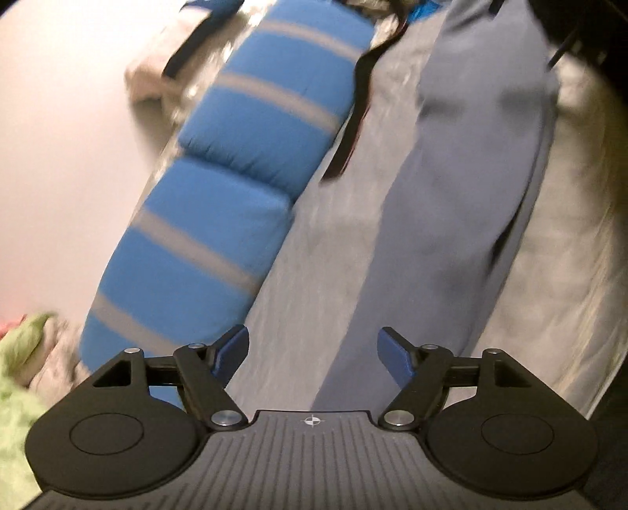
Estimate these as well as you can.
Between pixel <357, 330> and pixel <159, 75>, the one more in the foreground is pixel <357, 330>.
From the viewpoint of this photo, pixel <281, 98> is 59 centimeters away.
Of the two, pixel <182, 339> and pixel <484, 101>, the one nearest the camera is pixel <484, 101>.
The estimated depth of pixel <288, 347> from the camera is 45 centimeters.
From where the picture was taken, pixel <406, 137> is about 42 centimeters away.
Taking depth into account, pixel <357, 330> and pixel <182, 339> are 41 centimeters apart.
